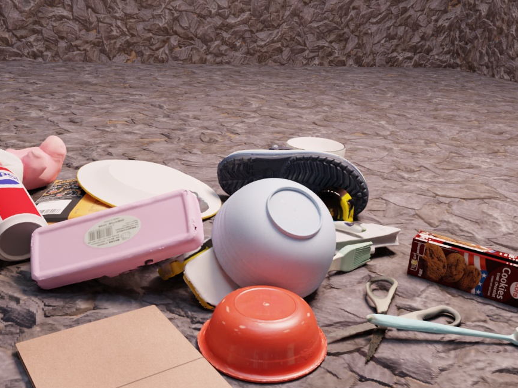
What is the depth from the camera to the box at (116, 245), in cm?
66.1
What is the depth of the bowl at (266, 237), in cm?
62.4
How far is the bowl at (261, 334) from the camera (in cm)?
54.4
